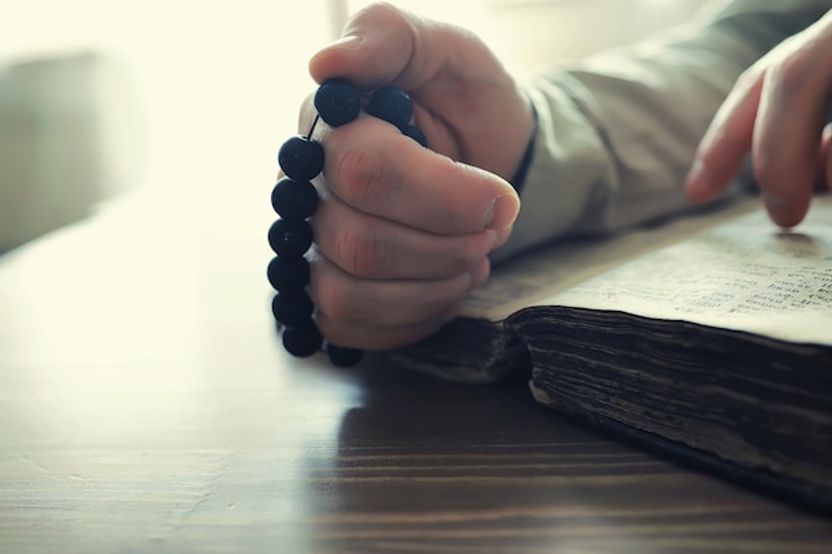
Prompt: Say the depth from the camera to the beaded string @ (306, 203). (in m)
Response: Estimated at 0.467 m.

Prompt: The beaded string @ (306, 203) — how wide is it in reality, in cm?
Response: 1.6 cm, roughly.

